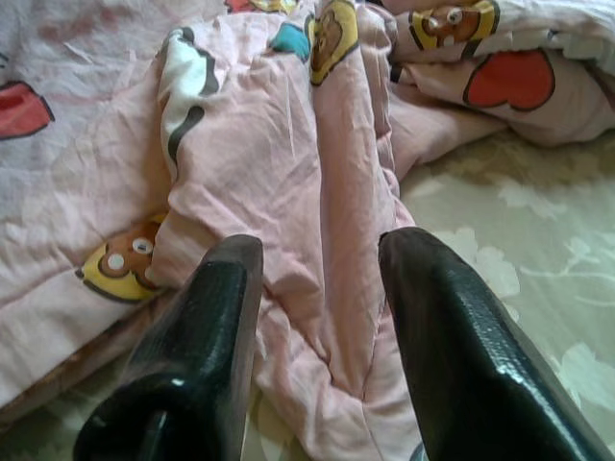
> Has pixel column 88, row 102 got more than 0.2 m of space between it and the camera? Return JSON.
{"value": true}
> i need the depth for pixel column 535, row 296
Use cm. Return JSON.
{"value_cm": 30.0}
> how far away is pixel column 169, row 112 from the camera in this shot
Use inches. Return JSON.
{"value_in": 9.9}
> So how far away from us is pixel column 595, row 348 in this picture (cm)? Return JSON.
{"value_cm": 28.1}
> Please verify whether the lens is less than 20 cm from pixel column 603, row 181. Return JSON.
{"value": false}
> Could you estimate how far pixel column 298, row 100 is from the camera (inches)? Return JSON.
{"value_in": 10.8}
